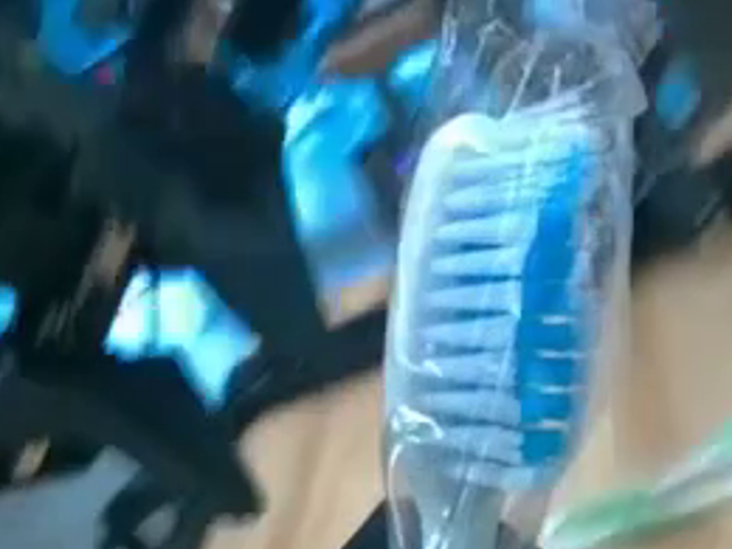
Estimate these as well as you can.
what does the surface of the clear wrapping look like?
shiny and crinkled
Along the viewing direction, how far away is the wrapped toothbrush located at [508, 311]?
66 millimeters
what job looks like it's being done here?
possibly picking up or sorting packaged items
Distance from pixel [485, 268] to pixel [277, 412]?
750 millimeters
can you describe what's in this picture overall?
a toothbrush head sealed in clear plastic fills the right side of the view, with its white and blue bristles showing. behind it is a blurry jumble of black and shiny blue shapes over a tan surface. a green and clear item pokes in at the lower right.
